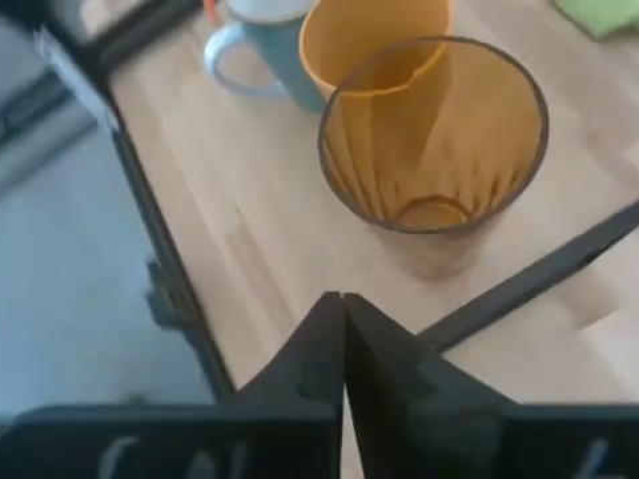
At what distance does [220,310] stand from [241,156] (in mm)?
199

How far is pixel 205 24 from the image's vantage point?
64.9cm

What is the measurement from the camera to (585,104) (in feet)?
1.516

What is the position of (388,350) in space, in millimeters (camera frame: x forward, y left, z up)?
(76, -12, -19)

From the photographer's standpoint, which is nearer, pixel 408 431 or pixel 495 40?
pixel 408 431

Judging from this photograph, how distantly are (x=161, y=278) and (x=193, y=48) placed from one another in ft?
1.178

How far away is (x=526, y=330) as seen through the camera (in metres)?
0.416

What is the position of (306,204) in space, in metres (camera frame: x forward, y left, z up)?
(0.517, 0.015, 0.042)

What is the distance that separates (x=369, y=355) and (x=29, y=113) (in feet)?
2.616

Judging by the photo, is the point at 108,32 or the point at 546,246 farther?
the point at 108,32

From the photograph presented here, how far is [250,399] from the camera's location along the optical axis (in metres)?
0.060

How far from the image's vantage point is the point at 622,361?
389 millimetres

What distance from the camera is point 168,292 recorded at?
0.479 meters

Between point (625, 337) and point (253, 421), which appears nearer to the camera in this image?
point (253, 421)

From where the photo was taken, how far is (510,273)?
0.434m

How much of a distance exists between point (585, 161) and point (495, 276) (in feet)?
0.493

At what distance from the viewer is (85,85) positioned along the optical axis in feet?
2.008
